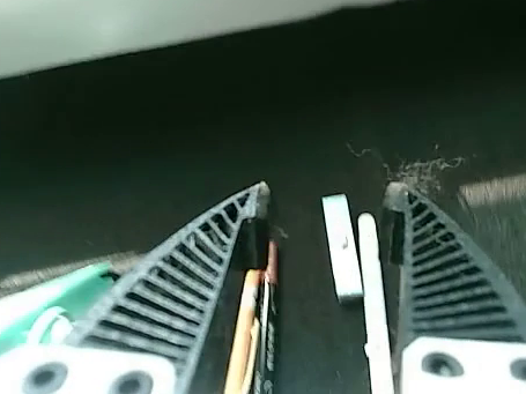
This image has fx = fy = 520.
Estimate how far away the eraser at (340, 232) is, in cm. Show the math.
True size ≈ 7.3 cm
Opposite edges: (334, 196), (351, 299)
Size in the image = sqrt((351 - 334)^2 + (299 - 196)^2) = 104 px
Depth = focal length * true size / size in the image = 520 * 7.3 / 104 = 36.5 cm
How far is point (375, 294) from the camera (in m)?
0.326
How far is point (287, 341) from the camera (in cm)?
31.7
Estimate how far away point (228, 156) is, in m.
0.408
